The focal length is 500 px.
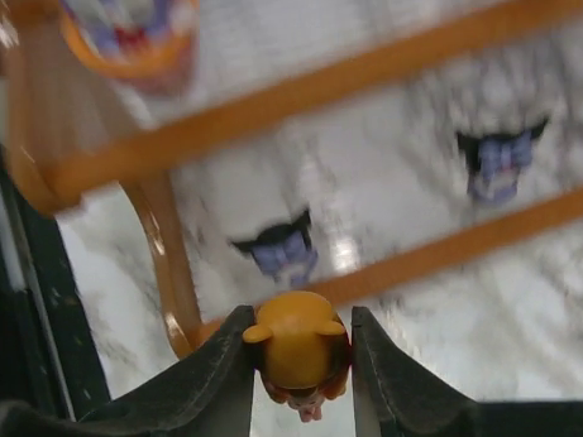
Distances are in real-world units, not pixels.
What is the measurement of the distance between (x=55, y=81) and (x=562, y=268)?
0.31 m

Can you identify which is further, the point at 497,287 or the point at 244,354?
the point at 497,287

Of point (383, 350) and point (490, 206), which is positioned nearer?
point (383, 350)

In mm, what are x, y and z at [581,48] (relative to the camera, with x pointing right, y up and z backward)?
(231, 136, -388)

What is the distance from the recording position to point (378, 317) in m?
0.32

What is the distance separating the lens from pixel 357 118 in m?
0.40

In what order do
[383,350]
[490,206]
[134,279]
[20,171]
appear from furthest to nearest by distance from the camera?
1. [134,279]
2. [490,206]
3. [20,171]
4. [383,350]

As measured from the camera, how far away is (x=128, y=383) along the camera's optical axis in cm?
34.1

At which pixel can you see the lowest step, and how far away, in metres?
(334, 73), 0.215 metres

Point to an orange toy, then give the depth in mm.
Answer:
[299,345], 123 mm

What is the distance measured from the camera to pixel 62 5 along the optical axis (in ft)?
0.60

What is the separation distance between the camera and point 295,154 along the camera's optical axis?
39.8 centimetres

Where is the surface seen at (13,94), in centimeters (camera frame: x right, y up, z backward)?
(-12.3, 5.5, -23.0)

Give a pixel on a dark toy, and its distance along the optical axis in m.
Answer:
(281,250), 0.283 m

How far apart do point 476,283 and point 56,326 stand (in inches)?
12.00

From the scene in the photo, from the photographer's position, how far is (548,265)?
0.31 meters

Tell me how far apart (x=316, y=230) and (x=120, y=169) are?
0.17 meters

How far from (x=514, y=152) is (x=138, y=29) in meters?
0.20

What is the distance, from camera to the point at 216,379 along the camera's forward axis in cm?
9.0

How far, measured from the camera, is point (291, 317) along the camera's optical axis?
0.12m
